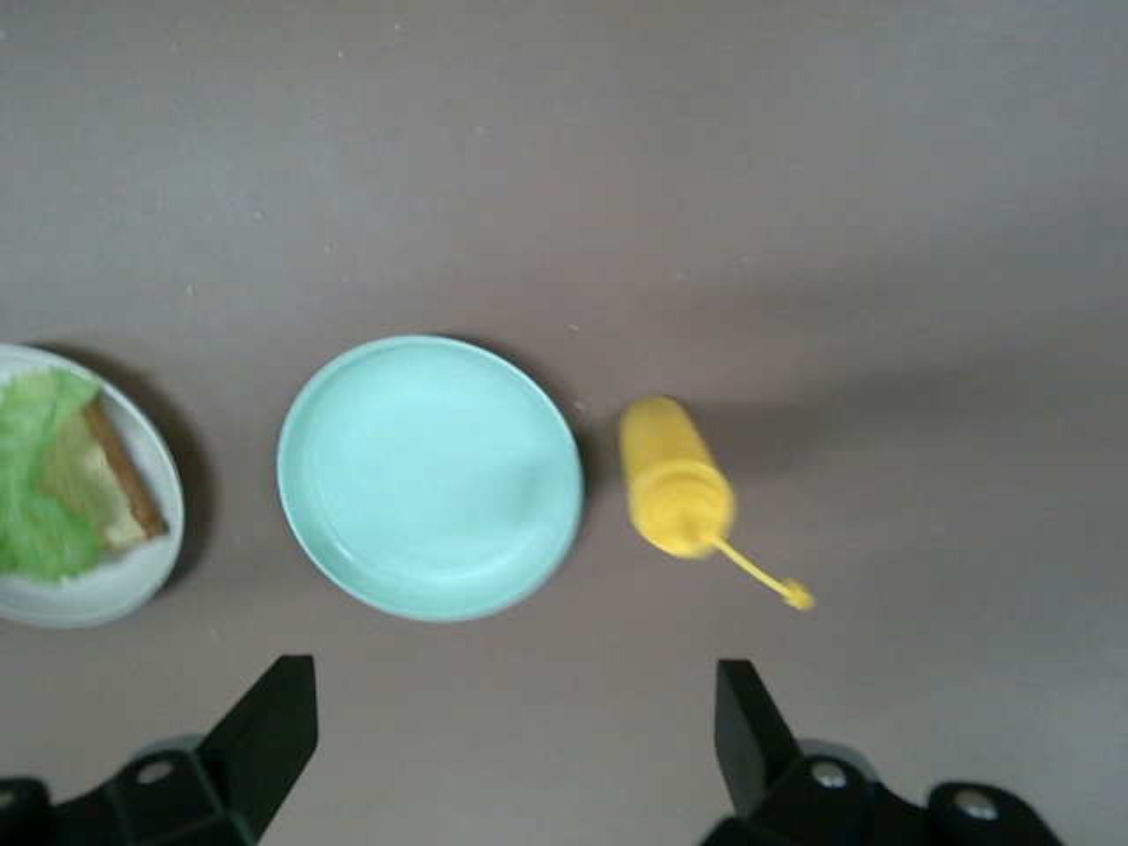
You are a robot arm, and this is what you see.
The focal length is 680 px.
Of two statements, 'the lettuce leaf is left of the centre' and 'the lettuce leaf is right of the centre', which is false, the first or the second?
The second.
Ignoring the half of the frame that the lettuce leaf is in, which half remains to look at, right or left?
Right.
